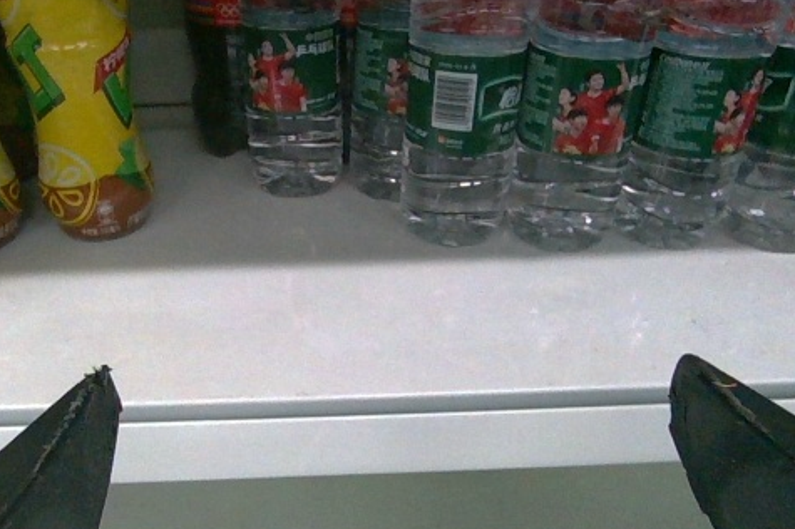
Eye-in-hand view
(1) Is the width of the green label at (466, 97) above 5 inches?
Solution: No.
(2) Work out how far the white shelf board at (283, 337) is from the camera's viewpoint.
Solution: Roughly 13.0 inches from the viewpoint.
